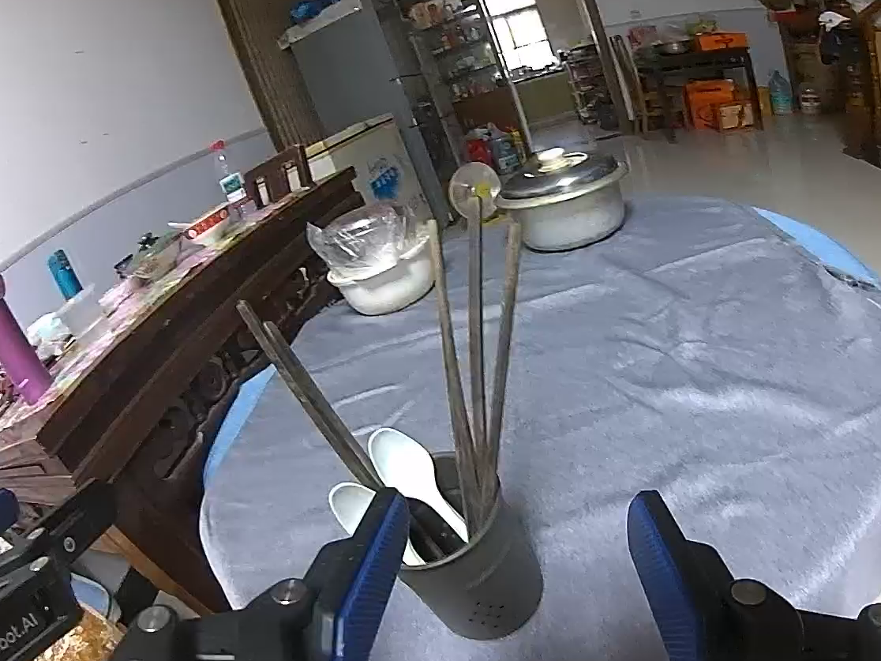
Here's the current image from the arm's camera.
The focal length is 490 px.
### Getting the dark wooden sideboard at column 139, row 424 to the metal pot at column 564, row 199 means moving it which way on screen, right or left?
right

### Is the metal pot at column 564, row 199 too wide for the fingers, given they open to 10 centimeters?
Yep.

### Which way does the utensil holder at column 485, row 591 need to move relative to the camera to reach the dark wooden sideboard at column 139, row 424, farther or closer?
farther

